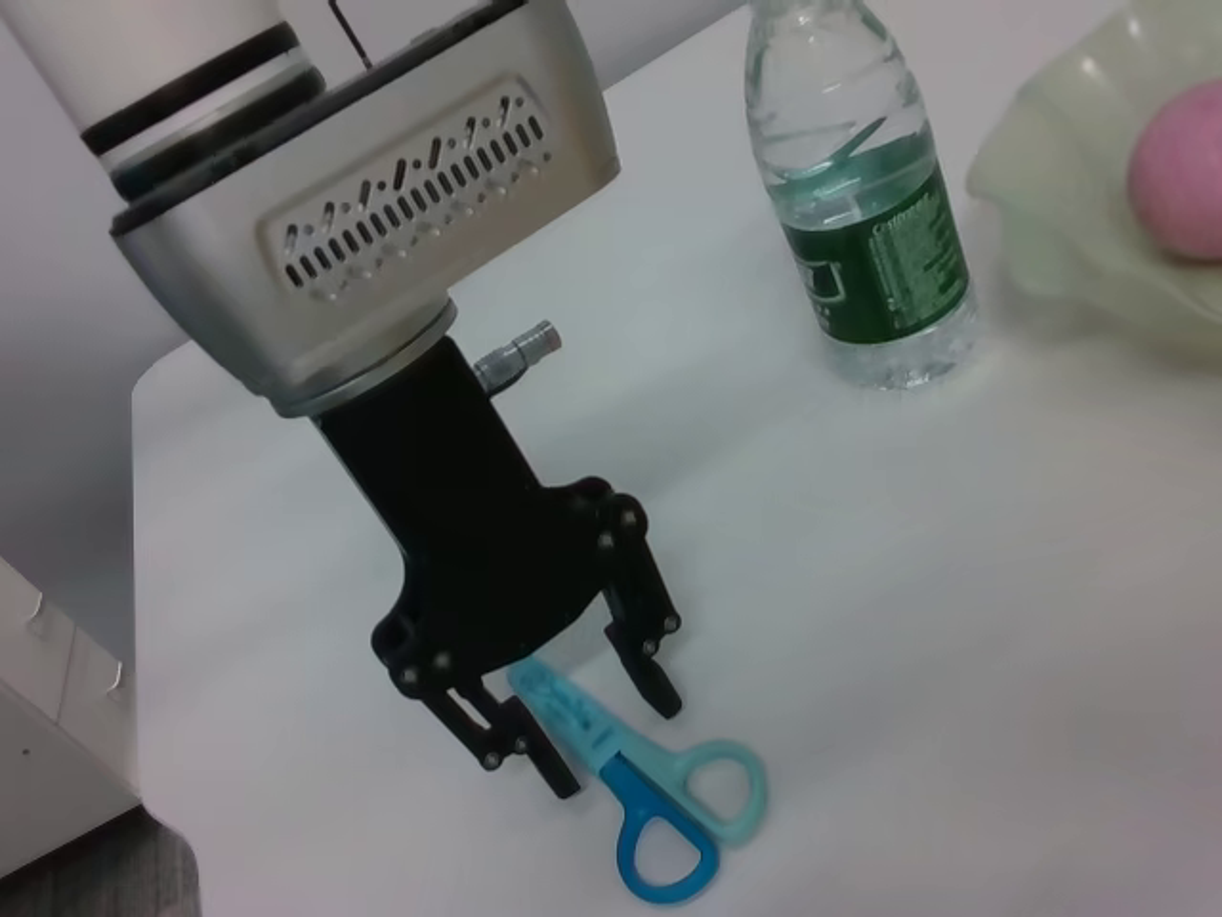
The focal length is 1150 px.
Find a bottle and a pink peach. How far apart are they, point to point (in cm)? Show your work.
Bottle: pixel (860, 213), depth ~ 40.0 cm
Pink peach: pixel (1182, 172), depth ~ 40.4 cm
Gap across the image ~ 11.3 cm
Depth gap = 40.4 - 40.0 = 0.4 cm
Distance = sqrt(gap across the image**2 + depth gap**2) = sqrt(11.3**2 + 0.4**2) = 11.3 cm
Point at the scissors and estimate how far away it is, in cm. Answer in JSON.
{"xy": [659, 805], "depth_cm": 35.5}
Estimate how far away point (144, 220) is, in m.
0.24
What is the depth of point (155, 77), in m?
0.25
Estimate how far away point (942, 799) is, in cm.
32.7
